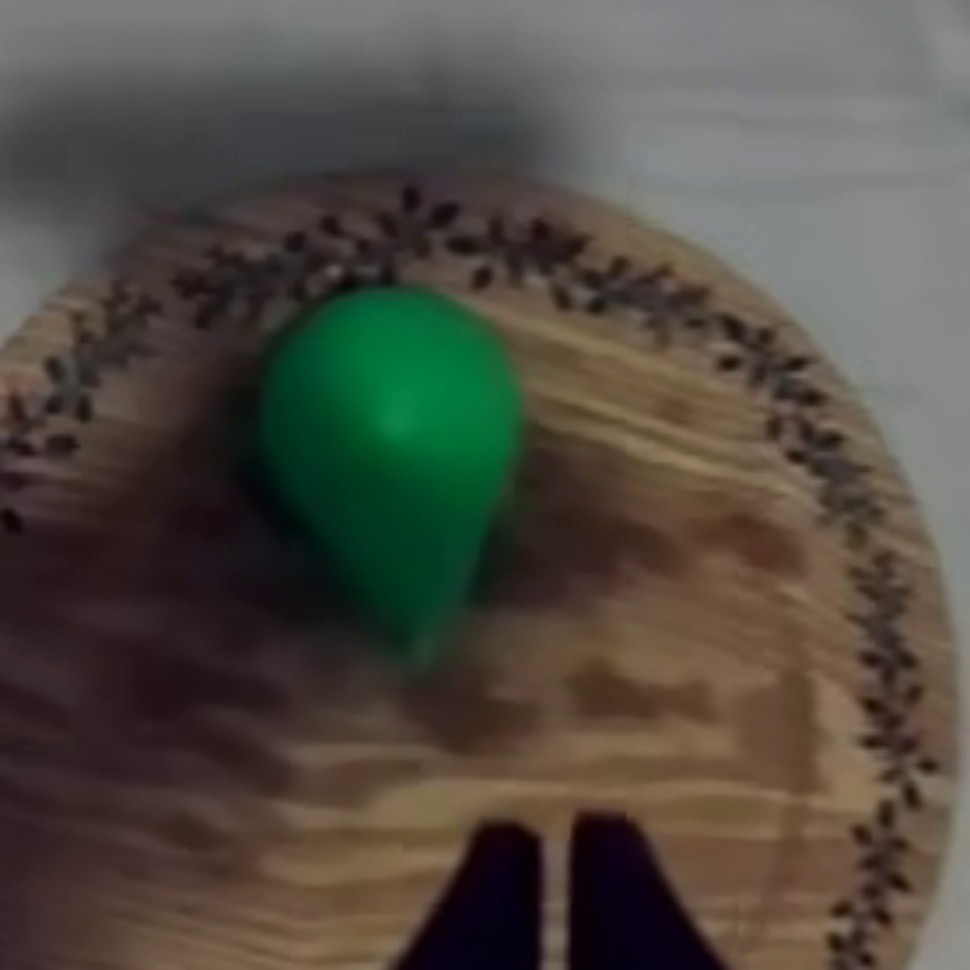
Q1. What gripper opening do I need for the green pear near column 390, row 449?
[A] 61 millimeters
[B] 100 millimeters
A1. A

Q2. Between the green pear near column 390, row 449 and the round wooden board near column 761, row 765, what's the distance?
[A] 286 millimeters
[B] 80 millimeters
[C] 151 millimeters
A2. C

